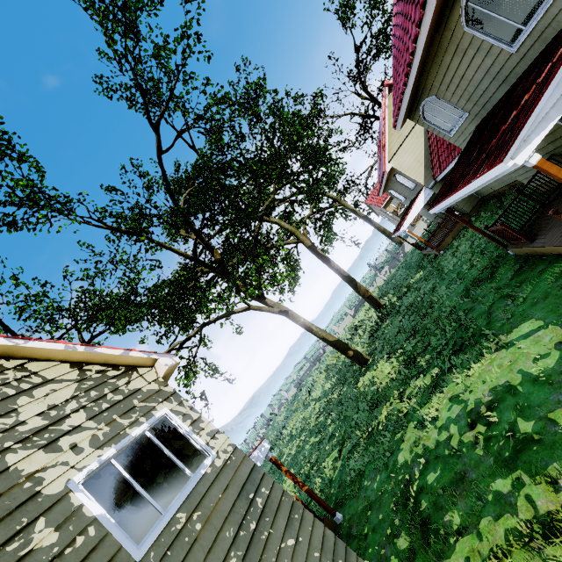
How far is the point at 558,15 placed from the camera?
5.46 m

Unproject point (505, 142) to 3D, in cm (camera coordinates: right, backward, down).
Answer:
(421, -527, -260)

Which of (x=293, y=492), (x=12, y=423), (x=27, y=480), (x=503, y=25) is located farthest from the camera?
(x=293, y=492)

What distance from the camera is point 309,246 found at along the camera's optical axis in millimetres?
25703

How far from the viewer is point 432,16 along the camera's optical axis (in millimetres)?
6527

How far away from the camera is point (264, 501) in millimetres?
5199

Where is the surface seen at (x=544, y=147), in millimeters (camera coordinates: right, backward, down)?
(8327, -8867, -4198)

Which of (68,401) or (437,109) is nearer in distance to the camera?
(68,401)

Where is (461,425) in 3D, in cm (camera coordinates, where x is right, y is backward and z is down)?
(420, -654, 336)

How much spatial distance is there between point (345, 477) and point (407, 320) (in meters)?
8.80

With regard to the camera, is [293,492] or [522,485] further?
[293,492]

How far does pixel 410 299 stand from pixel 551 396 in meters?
13.8

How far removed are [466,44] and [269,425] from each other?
153ft

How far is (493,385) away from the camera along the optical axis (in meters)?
6.45

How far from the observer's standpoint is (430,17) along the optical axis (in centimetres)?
656

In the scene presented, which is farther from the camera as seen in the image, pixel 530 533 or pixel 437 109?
pixel 437 109

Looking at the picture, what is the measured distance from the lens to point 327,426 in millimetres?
16094

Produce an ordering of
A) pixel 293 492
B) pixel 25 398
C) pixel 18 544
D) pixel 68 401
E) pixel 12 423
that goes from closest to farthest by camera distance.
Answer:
1. pixel 18 544
2. pixel 12 423
3. pixel 25 398
4. pixel 68 401
5. pixel 293 492

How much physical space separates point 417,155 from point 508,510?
19235mm

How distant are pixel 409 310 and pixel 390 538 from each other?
12.2 meters

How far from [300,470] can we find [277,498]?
11.6 m

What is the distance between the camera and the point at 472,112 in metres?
9.41

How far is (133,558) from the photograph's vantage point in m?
3.57
